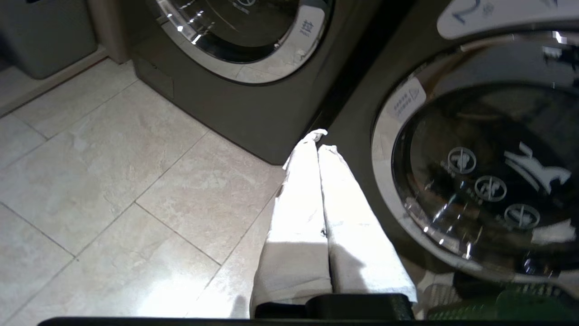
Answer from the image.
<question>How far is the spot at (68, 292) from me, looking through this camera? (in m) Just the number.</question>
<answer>0.783</answer>
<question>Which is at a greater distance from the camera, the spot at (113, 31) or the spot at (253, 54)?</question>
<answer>spot at (113, 31)</answer>
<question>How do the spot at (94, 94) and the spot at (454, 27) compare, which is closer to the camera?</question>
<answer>spot at (454, 27)</answer>
